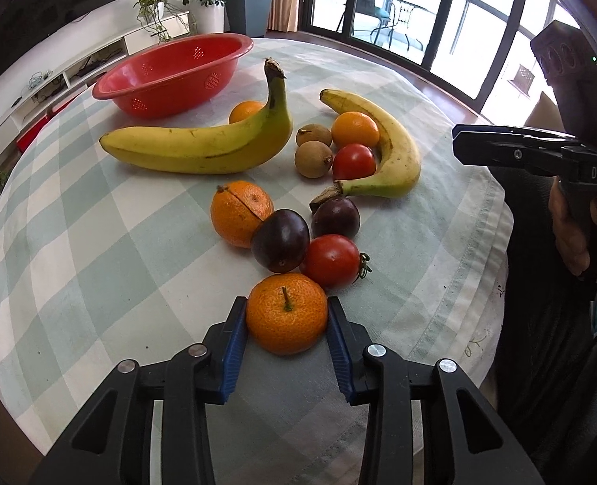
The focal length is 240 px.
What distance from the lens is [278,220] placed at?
0.11 meters

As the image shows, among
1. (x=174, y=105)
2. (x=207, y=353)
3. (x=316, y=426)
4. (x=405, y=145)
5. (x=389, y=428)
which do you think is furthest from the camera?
(x=174, y=105)

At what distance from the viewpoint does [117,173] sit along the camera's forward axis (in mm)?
175

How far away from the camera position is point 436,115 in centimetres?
27.2

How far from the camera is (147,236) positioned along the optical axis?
14.7 centimetres

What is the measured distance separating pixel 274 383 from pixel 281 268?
6.2cm

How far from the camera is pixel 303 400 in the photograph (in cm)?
10.8

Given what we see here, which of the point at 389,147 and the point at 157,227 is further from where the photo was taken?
the point at 389,147

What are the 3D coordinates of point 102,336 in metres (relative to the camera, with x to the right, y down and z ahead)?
(-0.124, 0.060, 0.110)

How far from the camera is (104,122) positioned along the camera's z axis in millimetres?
221

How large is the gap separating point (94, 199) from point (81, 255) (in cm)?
5.8

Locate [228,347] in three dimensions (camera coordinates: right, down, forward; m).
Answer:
(-0.024, 0.037, 0.077)

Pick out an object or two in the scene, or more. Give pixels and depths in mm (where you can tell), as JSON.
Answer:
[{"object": "checked tablecloth", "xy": [96, 246], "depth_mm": 139}, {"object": "red tomato", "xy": [329, 261], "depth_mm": 119}, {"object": "stemmed tangerine", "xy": [287, 319], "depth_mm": 99}, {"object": "dark plum", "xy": [280, 246], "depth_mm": 106}, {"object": "red colander bowl", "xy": [171, 74]}]

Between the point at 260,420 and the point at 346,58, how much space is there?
502 mm

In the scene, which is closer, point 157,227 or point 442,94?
point 157,227

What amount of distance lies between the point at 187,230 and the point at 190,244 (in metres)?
0.01

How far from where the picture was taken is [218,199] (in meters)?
0.13

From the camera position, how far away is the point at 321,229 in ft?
0.46
